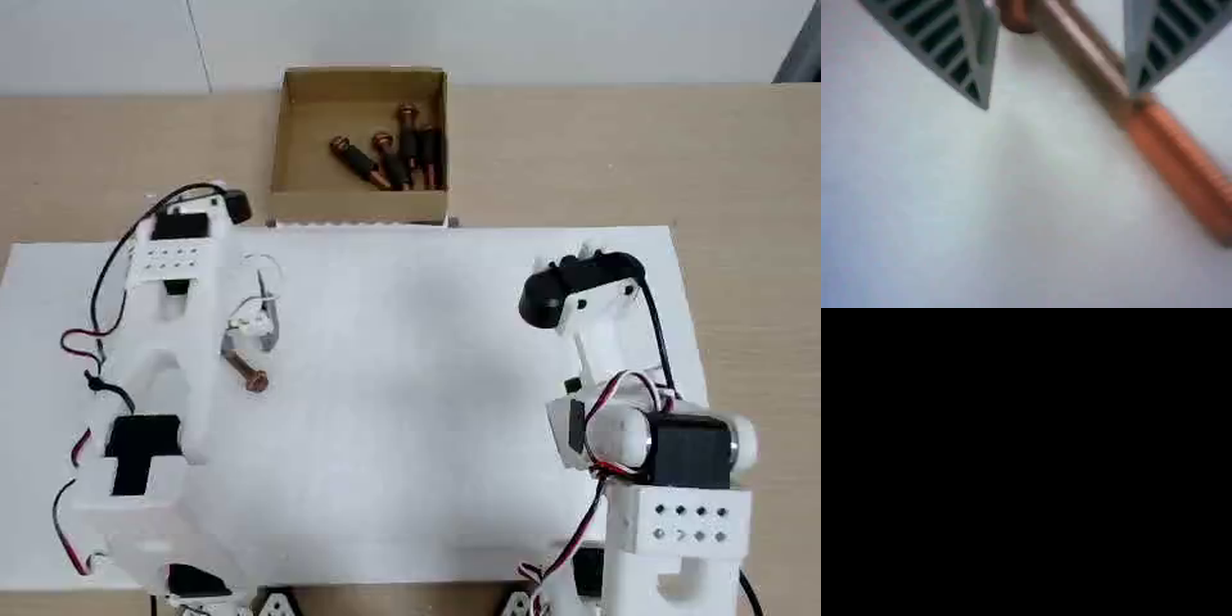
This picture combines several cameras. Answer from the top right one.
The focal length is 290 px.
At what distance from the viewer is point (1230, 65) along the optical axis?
13.3 cm

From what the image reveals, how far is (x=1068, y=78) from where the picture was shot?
0.454 feet
